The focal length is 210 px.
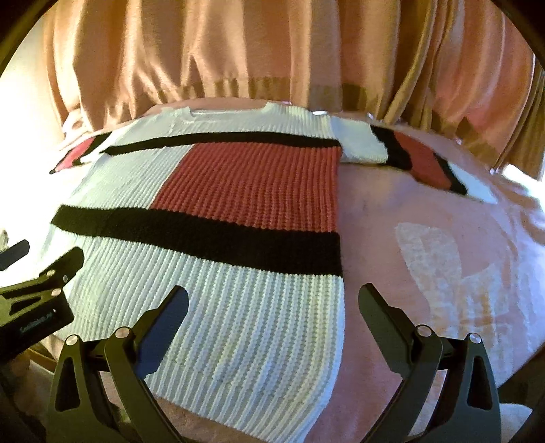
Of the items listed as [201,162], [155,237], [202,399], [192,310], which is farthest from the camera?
[201,162]

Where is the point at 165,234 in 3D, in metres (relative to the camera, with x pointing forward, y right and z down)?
(0.213, -0.117, 0.006)

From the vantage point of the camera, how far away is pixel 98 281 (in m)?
0.171

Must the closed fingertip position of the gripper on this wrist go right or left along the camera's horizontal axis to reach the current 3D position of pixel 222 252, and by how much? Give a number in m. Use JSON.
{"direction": "left", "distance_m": 0.049}

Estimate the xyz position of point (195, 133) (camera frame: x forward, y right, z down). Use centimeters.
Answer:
(35.8, -14.7, -18.4)

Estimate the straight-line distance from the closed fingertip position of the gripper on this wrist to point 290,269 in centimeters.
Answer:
6.6

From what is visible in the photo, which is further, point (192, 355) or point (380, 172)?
point (380, 172)

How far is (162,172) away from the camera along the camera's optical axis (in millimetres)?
279

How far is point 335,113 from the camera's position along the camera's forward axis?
0.444 metres

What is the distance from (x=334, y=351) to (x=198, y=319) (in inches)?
4.61

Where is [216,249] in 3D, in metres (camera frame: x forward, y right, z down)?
(0.204, -0.055, 0.021)

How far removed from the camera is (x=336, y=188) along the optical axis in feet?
0.828

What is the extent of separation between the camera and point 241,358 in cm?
14.4

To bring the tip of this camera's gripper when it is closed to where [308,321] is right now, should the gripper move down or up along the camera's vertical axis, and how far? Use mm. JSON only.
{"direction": "down", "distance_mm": 41}

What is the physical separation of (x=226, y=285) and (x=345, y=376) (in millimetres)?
134

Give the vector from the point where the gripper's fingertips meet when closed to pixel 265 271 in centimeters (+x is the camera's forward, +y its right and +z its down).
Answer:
(6.3, -0.7, 0.3)

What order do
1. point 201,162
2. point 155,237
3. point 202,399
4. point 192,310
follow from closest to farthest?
point 202,399 → point 192,310 → point 155,237 → point 201,162

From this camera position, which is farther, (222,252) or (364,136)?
(364,136)

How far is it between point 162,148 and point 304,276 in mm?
327

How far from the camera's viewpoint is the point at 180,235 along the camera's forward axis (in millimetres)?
213

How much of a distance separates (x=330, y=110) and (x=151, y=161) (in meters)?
0.419

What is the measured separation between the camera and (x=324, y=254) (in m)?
0.201

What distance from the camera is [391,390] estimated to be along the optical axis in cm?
12.2

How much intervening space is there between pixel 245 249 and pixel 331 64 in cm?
45.4

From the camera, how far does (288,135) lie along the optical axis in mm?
340

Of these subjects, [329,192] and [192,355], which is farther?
[329,192]

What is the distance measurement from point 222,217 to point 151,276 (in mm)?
100
